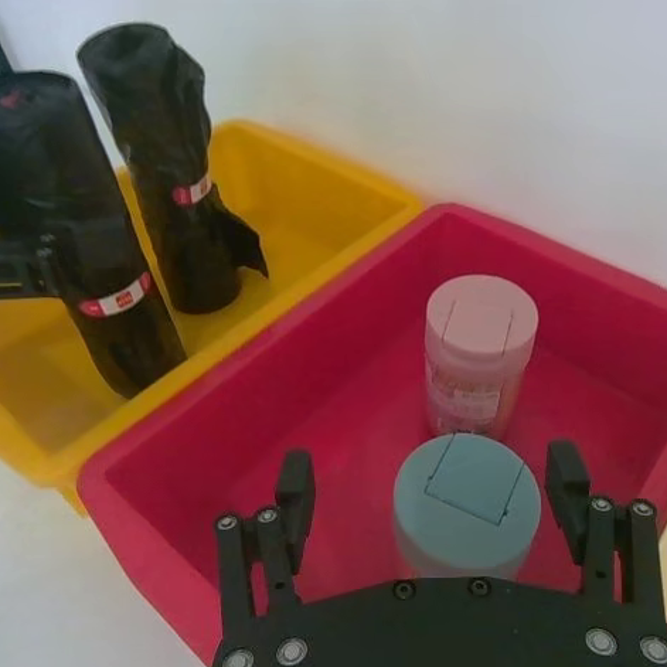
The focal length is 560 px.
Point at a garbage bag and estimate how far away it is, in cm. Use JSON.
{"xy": [31, 169], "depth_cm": 20.4}
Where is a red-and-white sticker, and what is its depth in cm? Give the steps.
Pixel: (116, 303)
Edge pixels: (87, 314), (152, 283)
Size in pixels = sqrt((152 - 87)^2 + (314 - 283)^2) = 72 px
Actual size ≈ 3.2 cm
Depth = focal length * actual size / size in pixels = 560 * 3.2 / 72 = 24.9 cm
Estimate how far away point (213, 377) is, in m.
0.234
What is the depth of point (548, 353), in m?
0.331
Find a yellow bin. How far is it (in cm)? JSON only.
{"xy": [31, 397], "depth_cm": 30.7}
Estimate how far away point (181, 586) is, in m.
0.177
